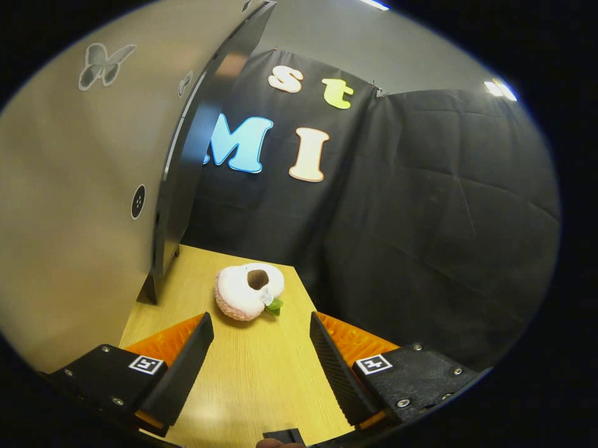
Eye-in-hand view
Between the pink plush toy near 248,292 and the spot at 304,297, what's closest to the camera?
Answer: It's the pink plush toy near 248,292.
What's the depth of the spot at 208,230 in this frame?
Answer: Approximately 31.1 inches.
From this vantage point, how far off is the spot at 406,140?
Answer: 31.7 inches, roughly.
Need the closer of the spot at 395,226 and the spot at 380,106 to the camera.
Answer: The spot at 395,226 is in front.
camera distance: the spot at 326,101 less than the spot at 265,79? Reply YES or NO.
Answer: NO
What is the true 3D distance from the pink plush toy near 248,292 to the spot at 208,230?
Answer: Around 21.0 inches.
how far is the spot at 265,79 from the spot at 395,226 in real life
Answer: approx 40.1 inches
